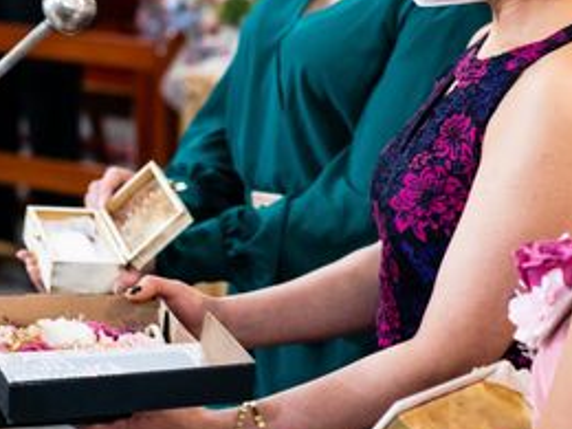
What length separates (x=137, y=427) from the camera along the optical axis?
216 centimetres

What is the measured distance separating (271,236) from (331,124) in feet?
0.65

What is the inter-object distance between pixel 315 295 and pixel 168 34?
405 centimetres

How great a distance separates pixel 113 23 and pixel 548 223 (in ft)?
22.5

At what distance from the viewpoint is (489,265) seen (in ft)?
6.74

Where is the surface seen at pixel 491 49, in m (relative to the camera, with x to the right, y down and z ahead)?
(0.24, -0.20, 2.26)

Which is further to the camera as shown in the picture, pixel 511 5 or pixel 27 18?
pixel 27 18

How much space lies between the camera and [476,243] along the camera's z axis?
2.06 meters

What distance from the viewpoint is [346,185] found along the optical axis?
2719 mm

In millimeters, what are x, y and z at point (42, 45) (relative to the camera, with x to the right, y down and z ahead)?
(-822, -573, 6451)

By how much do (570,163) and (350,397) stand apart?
15.0 inches

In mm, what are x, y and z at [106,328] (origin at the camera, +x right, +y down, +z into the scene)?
(-224, 142, 2400)

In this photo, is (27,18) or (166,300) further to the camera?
(27,18)

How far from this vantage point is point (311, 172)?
9.43 ft

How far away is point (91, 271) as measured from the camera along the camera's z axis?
101 inches

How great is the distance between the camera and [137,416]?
7.09 feet

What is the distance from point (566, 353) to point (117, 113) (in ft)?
21.9

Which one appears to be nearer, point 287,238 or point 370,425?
point 370,425

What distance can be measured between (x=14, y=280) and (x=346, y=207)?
4070 millimetres

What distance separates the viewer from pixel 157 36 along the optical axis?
7.28m

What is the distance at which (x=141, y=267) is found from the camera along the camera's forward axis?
260 centimetres

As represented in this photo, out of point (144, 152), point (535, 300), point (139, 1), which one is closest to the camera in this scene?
point (535, 300)

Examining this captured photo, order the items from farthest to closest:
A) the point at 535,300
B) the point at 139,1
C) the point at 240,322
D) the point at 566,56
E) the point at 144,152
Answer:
the point at 139,1 > the point at 144,152 > the point at 240,322 > the point at 566,56 > the point at 535,300
